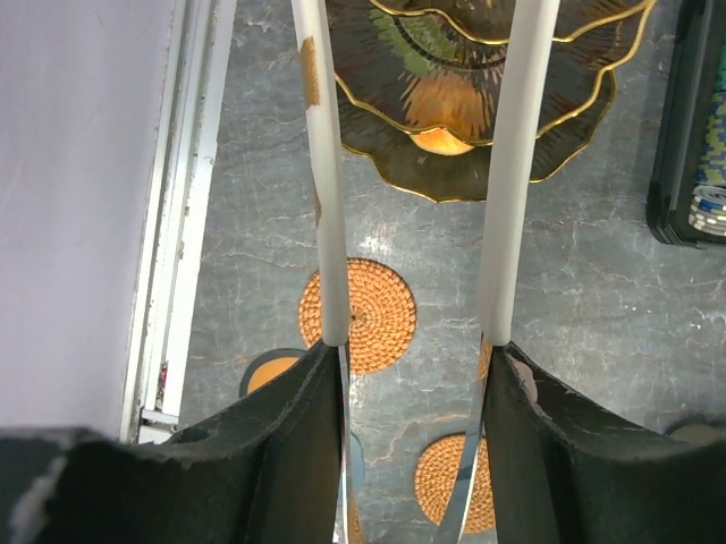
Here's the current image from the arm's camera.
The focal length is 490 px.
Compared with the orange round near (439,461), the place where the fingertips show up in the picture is higher.
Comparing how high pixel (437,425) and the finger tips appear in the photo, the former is lower.
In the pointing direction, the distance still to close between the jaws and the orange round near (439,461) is 7.5 cm.
